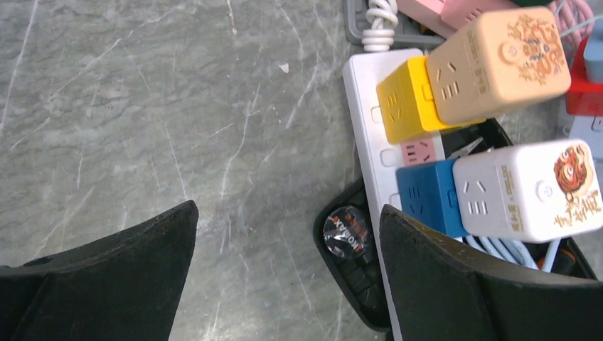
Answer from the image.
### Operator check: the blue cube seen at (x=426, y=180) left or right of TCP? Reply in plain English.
I'm going with right.

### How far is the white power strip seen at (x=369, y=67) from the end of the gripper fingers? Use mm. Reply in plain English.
roughly 196 millimeters

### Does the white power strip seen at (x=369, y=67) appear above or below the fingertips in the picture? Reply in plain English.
In the picture, the white power strip seen at (x=369, y=67) is above the fingertips.

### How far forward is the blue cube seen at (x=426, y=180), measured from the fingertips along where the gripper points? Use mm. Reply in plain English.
Approx. 67 millimeters.

